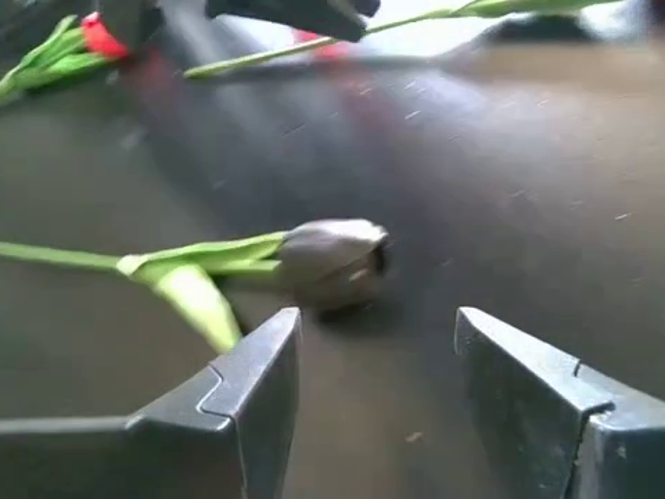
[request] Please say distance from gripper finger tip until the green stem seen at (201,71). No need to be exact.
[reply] ~12 inches
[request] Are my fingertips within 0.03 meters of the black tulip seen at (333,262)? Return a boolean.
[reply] false
